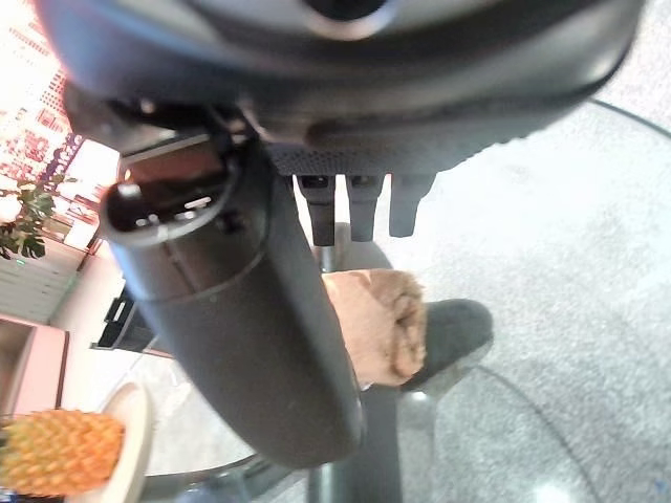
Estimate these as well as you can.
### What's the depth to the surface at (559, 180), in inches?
around 22.0 in

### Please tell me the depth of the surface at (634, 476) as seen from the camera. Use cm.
around 35.1 cm

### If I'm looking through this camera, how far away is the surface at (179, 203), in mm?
around 64 mm

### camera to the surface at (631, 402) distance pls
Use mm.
around 375 mm

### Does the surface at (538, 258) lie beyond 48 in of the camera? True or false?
false

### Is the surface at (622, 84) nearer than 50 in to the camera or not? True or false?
true

